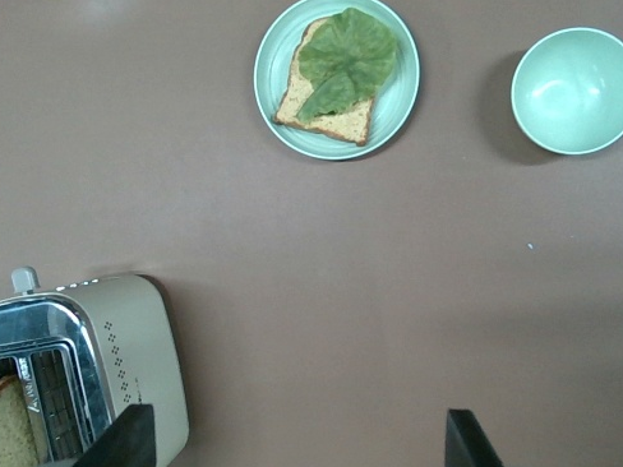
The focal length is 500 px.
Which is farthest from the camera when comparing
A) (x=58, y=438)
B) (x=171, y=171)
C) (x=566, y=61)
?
(x=171, y=171)

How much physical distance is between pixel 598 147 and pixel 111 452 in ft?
1.848

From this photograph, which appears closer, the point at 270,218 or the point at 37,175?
the point at 270,218

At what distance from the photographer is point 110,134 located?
2.183 ft

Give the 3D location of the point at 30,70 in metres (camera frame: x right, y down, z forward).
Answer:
(-0.376, -0.218, 0.681)

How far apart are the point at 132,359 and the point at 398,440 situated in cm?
34.1

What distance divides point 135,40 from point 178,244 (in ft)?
0.886

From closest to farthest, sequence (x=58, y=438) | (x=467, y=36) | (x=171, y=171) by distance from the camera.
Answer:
(x=58, y=438) < (x=467, y=36) < (x=171, y=171)

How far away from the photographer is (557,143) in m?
0.551

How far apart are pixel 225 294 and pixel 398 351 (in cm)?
23.5

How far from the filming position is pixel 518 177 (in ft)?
1.912

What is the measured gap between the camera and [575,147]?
544 millimetres

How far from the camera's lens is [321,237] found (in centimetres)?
62.5

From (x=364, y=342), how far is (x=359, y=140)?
9.84 inches

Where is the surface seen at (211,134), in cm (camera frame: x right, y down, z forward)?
(-12.8, -12.6, 64.3)

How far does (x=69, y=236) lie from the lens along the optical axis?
0.680 metres

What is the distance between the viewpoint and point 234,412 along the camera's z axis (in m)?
0.652

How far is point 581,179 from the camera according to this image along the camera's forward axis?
1.874 ft

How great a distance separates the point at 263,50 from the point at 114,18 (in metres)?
0.213

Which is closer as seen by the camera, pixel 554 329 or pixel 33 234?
pixel 554 329

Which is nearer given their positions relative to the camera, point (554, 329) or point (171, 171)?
point (554, 329)

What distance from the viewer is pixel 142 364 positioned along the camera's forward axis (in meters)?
0.560

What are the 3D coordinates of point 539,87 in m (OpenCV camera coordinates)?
(0.262, -0.168, 0.562)
